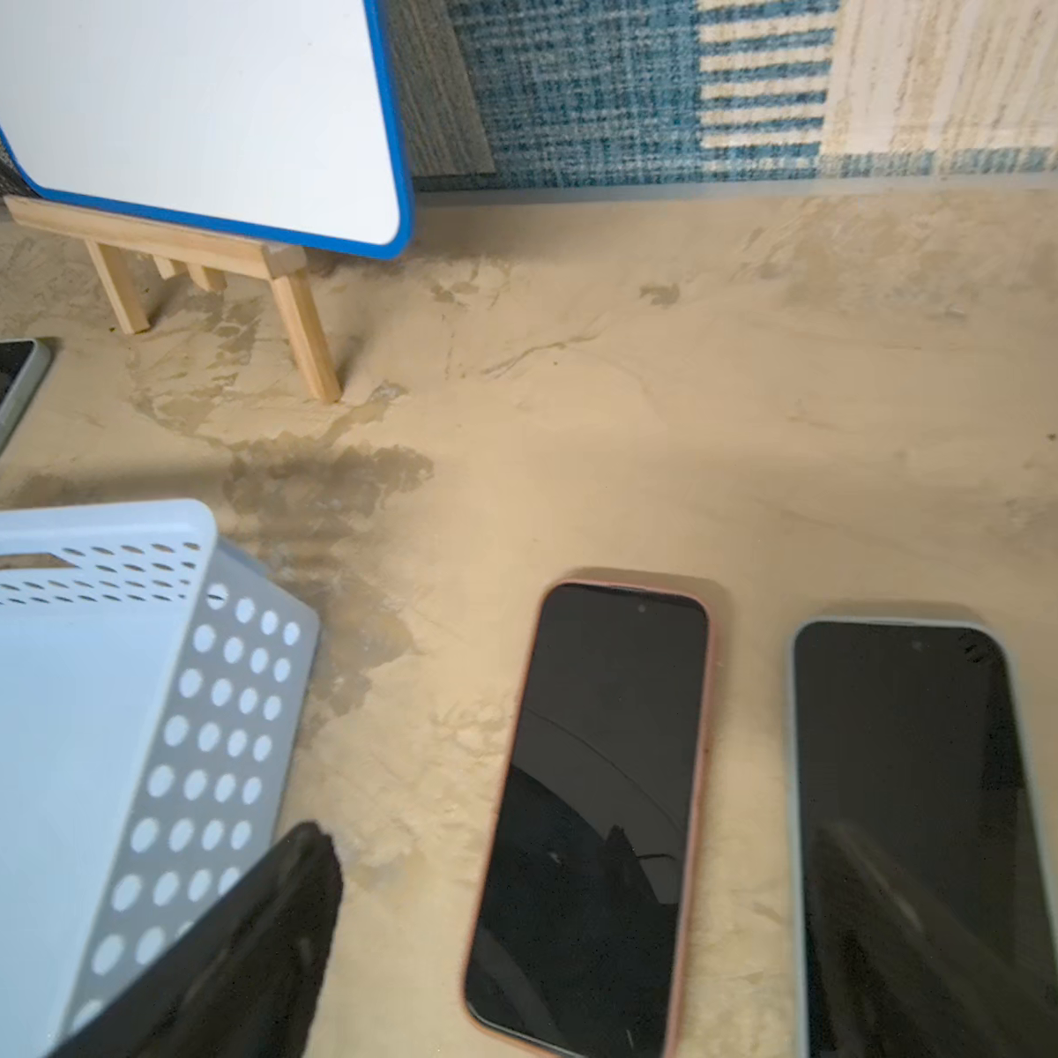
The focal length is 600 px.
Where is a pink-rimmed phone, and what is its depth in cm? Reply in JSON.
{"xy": [597, 807], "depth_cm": 22.1}
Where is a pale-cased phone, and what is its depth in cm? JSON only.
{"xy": [917, 778], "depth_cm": 20.3}
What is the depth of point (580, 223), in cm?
36.5
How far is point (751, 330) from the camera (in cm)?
30.5
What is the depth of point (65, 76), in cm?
29.0
